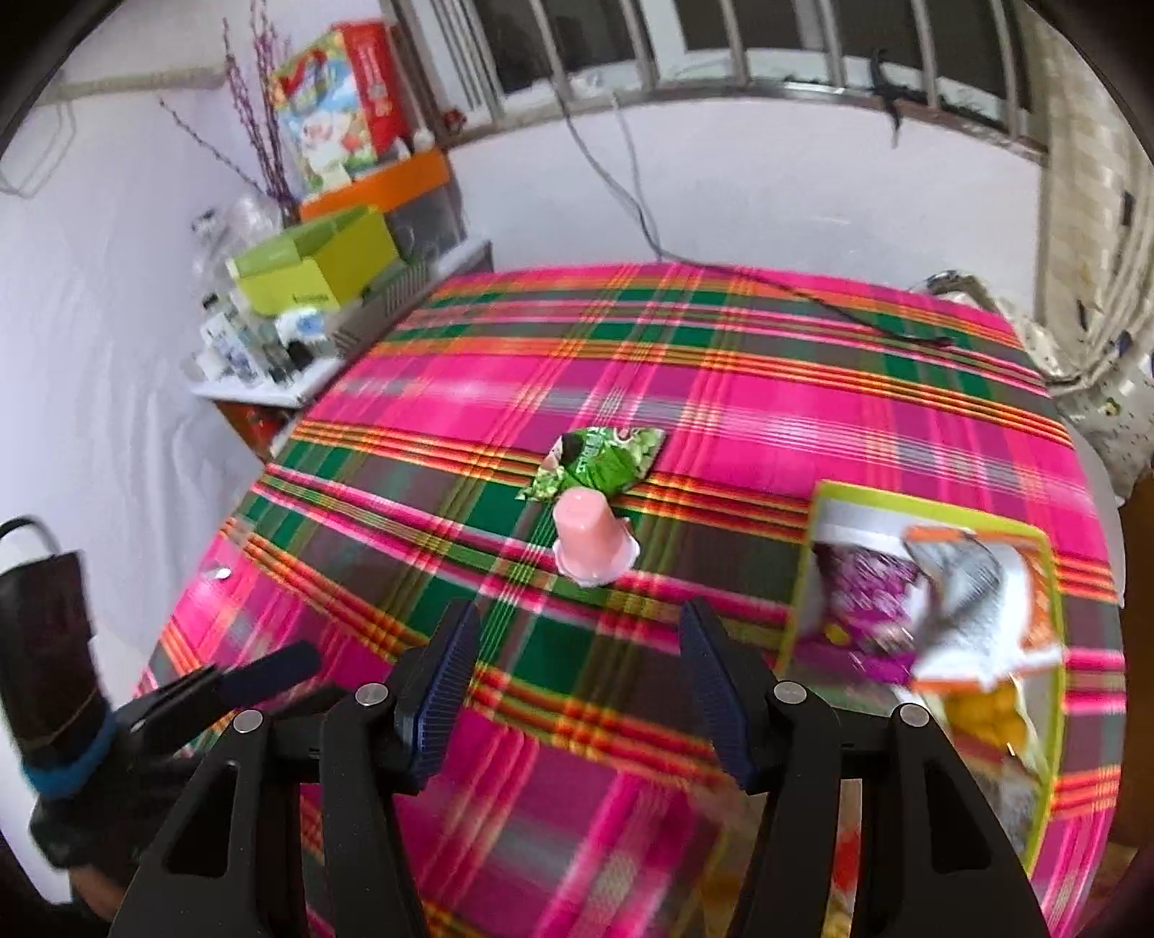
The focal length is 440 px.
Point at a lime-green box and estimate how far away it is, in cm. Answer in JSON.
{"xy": [311, 268], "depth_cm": 45.8}
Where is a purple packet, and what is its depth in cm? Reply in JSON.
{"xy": [866, 592], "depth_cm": 15.3}
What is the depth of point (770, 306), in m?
0.367
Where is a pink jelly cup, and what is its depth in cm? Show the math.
Position in the image: (588, 538)
Edges: (564, 491), (610, 583)
Size in pixels = √((610 - 564)² + (583 - 491)²) = 103 px
Actual size ≈ 5.5 cm
Distance from the camera = focal length × actual size / size in pixels = 440 × 5.5 / 103 = 23.5 cm
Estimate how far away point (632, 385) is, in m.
0.330
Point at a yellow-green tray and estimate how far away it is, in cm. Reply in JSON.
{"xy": [931, 513], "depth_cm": 17.3}
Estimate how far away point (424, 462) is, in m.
0.329
